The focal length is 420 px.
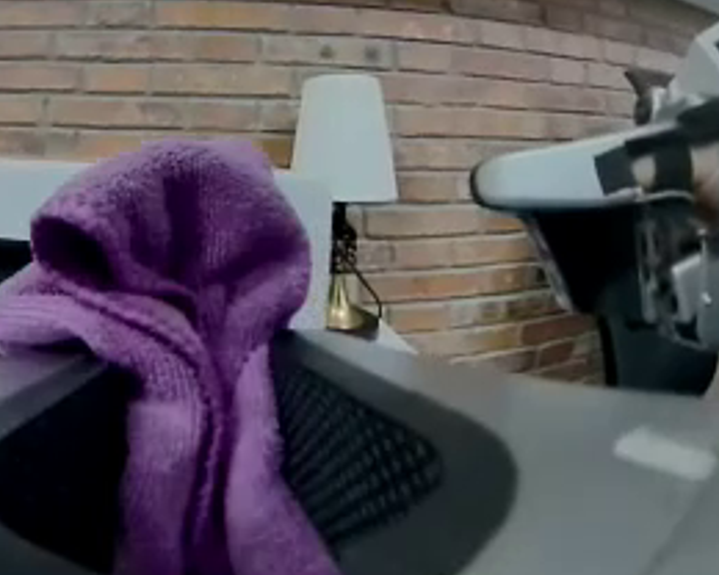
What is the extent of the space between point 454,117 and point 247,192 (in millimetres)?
761

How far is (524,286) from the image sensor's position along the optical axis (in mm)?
934

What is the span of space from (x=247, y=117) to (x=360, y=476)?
25.41 inches

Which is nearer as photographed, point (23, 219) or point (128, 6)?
point (23, 219)

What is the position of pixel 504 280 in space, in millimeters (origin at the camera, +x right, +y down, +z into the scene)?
(290, -5, 910)

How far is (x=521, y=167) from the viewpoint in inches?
8.51

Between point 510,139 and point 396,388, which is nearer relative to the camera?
point 396,388

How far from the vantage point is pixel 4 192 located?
15.1 centimetres

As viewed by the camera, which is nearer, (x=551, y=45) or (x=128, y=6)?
(x=128, y=6)

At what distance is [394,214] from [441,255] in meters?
0.128

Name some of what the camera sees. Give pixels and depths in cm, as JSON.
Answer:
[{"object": "cloth", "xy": [194, 391], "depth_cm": 9.7}]

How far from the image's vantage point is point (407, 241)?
0.801 meters

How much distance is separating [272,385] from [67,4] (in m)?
0.727

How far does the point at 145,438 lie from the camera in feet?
0.313

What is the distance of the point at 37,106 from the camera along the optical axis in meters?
0.491

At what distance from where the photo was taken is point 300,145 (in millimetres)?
569

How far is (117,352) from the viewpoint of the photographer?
84mm

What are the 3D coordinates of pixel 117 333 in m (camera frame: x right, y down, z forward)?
(-0.050, 0.013, 0.084)
